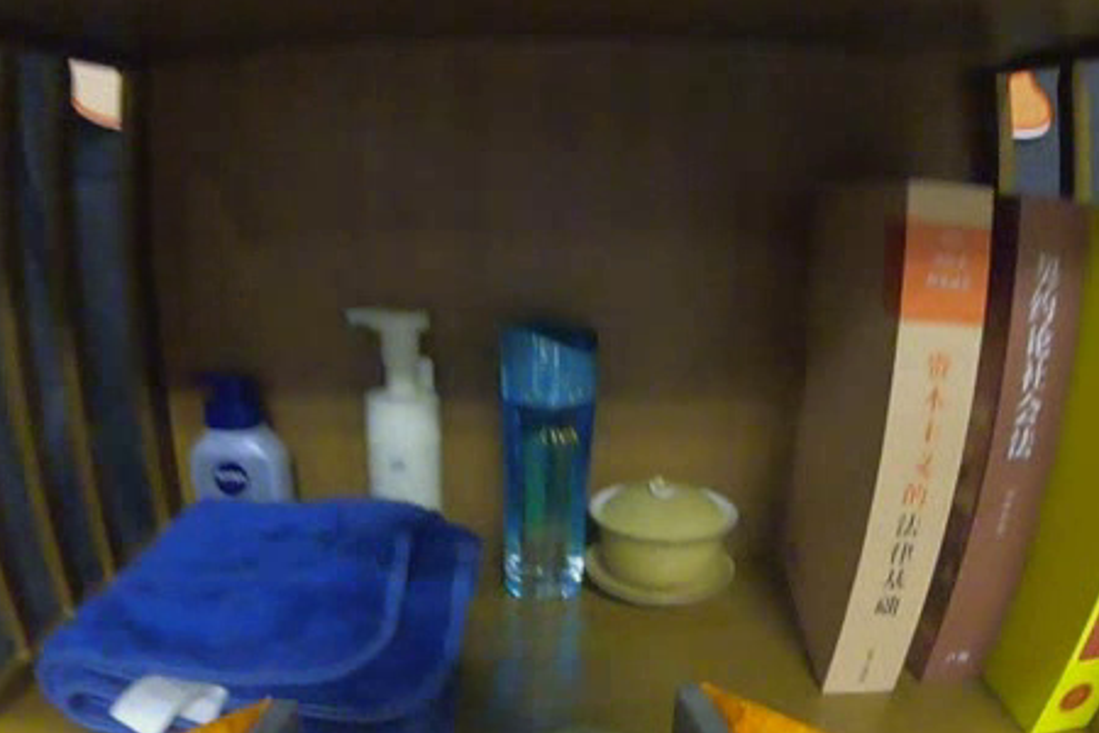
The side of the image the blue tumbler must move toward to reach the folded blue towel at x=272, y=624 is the left.
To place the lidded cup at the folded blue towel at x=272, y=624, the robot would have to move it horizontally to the left in the image.
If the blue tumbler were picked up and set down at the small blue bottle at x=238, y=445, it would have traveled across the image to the left.
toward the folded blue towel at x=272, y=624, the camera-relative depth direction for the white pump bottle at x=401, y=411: closer
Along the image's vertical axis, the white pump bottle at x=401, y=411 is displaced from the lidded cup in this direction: up.
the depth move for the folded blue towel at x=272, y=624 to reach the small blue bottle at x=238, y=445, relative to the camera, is farther
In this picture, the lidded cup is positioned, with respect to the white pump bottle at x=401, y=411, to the right.
